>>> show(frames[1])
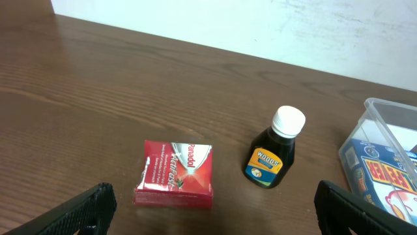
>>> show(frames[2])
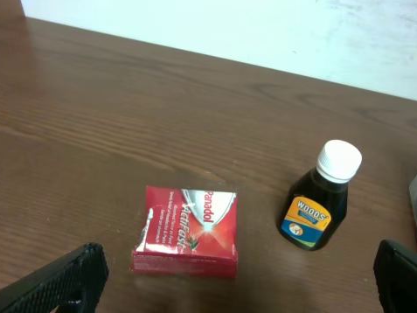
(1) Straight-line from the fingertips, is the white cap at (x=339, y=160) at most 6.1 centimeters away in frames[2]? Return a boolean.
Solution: false
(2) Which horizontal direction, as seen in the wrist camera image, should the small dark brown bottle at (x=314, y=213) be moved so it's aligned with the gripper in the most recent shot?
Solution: left
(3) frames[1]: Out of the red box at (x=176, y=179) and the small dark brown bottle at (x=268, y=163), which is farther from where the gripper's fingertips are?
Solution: the small dark brown bottle
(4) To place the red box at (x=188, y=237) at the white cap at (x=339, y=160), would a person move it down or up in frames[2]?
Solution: up
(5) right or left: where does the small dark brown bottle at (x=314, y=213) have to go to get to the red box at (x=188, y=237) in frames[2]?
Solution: left
